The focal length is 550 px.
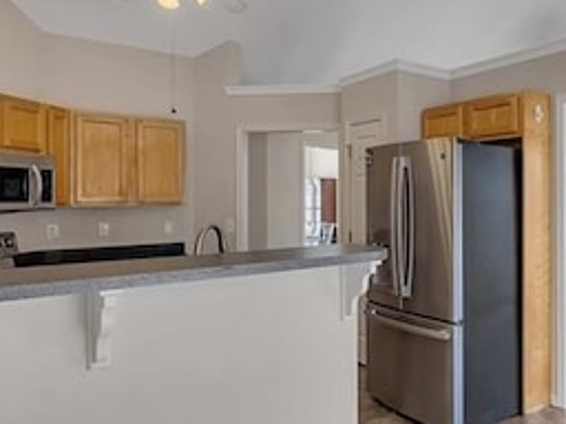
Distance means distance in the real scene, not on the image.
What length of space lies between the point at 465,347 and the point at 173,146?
3.30 m

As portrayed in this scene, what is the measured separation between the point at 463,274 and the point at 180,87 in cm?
344

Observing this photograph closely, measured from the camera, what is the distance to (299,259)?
2.04 metres

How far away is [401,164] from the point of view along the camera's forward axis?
11.0 ft

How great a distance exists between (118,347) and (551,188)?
2.68m

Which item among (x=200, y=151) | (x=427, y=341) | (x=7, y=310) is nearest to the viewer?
(x=7, y=310)

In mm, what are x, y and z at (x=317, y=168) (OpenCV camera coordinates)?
(783, -866, 11044)

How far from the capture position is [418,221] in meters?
3.26

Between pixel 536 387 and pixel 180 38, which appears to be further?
pixel 180 38

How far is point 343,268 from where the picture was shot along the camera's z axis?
2.30 meters

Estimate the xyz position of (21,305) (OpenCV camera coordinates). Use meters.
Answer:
(-0.68, 0.25, 1.79)

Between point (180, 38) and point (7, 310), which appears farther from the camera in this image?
point (180, 38)

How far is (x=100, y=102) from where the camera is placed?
16.9 ft

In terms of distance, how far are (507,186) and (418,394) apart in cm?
139

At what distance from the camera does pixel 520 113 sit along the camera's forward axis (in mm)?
3209

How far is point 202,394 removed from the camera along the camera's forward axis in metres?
2.05

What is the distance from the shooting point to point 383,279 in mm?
3576

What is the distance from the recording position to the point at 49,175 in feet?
15.2

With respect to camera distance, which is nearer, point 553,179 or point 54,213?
point 553,179

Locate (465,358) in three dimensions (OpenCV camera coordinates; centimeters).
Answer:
(107, 86, 310)

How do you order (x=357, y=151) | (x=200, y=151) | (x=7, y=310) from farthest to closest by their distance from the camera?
(x=200, y=151)
(x=357, y=151)
(x=7, y=310)

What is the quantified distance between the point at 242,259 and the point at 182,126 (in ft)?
11.7

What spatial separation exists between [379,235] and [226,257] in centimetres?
172
